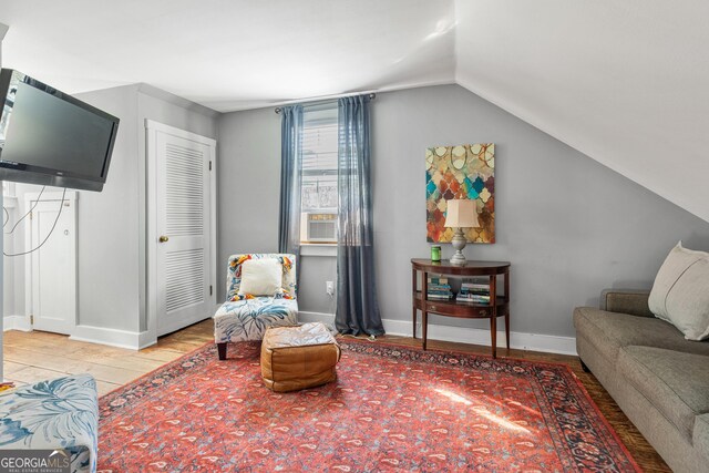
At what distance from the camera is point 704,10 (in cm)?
95

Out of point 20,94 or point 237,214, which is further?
point 237,214

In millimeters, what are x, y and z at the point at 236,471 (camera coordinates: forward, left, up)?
(1512, 519, -1032)

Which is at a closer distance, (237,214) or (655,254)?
(655,254)

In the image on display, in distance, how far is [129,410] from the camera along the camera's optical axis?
2.00 m

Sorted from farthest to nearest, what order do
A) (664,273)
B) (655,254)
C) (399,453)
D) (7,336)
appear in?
(7,336), (655,254), (664,273), (399,453)

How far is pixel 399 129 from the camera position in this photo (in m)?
3.32

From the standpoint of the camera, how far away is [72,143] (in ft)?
7.20

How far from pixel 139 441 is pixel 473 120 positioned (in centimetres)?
328

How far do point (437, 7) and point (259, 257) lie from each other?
245 centimetres

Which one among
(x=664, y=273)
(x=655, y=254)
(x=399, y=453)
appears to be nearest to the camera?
(x=399, y=453)

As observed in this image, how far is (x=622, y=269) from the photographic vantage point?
2.75 meters

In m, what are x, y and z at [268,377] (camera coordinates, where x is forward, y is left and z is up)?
(2.22, 0.55, -0.91)

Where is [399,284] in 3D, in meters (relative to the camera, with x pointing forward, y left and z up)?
(3.35, -0.44, -0.46)

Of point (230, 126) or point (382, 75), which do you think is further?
point (230, 126)

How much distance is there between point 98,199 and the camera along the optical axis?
10.6 feet

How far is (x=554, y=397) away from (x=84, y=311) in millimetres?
3997

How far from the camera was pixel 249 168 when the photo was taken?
3.89 meters

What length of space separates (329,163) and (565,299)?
99.0 inches

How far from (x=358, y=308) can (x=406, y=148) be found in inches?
63.6

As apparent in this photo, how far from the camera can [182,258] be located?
11.6 feet

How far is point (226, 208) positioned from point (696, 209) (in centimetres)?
417

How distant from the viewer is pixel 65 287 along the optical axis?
3.36 m
